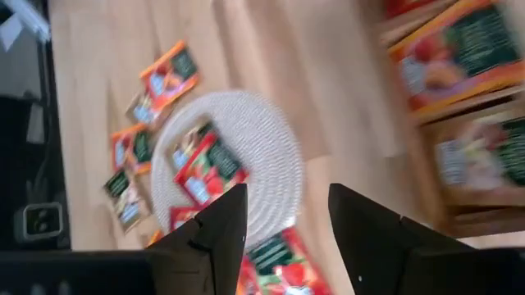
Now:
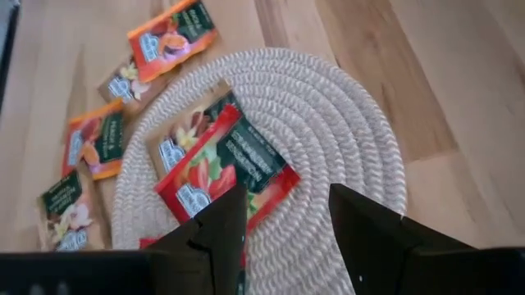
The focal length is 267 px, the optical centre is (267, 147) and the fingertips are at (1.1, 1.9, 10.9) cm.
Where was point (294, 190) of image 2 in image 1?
[247, 178]
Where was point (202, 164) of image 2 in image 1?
[198, 165]
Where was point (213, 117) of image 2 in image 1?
[202, 136]
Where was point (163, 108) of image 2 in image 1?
[171, 129]
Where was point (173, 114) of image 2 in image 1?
[178, 133]
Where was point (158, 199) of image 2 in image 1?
[176, 185]
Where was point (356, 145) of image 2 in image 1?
[278, 153]
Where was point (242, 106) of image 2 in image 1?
[217, 130]
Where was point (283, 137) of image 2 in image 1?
[241, 148]
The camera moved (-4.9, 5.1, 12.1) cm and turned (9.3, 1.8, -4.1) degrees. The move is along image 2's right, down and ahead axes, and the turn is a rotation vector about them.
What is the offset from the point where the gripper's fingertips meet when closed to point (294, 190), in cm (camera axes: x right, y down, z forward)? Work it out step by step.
Match in image 1: (247, 178)
Lens distortion: small
Corrected for the turn = (247, 178) rotated by (-9.3, -1.8, 4.1) degrees = (234, 221)
Parallax in x = 234 - 294 = -60 px
Pixels from centre = 234 - 267 = -33 px
Depth = (focal length * move right - pixels from centre * move ahead) / parallax = (267 * (-4.9) - (-33) * 12.1) / (-60) = (-1308.3 - (-399.3)) / (-60) = -909 / (-60) = 15.2 cm
Right of the camera = (x - centre x) * depth / focal length = (294 - 267) * 15.2 / 267 = 1.5 cm
Down from the camera = (y - centre y) * depth / focal length = (190 - 147) * 15.2 / 267 = 2.4 cm
Offset = (right, down, depth) - fingertips = (1.5, 2.4, 15.2) - (1.1, 1.9, 10.9) = (0.4, 0.5, 4.3) cm
Between the fingers? no
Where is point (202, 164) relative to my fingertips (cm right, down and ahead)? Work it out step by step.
Match in image 1: (198, 165)
Lens distortion: small
Corrected for the turn = (198, 165) rotated by (-9.3, -1.8, 4.1) degrees = (185, 204)
Parallax in y = 204 - 164 = 40 px
Pixels from centre = 204 - 147 = 57 px
Depth = (focal length * move down - pixels from centre * move ahead) / parallax = (267 * 5.1 - 57 * 12.1) / 40 = (1361.7 - 689.7) / 40 = 672 / 40 = 16.8 cm
Right of the camera = (x - centre x) * depth / focal length = (202 - 267) * 16.8 / 267 = -4.1 cm
Down from the camera = (y - centre y) * depth / focal length = (164 - 147) * 16.8 / 267 = 1.1 cm
Offset = (right, down, depth) - fingertips = (-4.1, 1.1, 16.8) - (1.1, 1.9, 10.9) = (-5.2, -0.8, 5.9) cm
Between the fingers? no
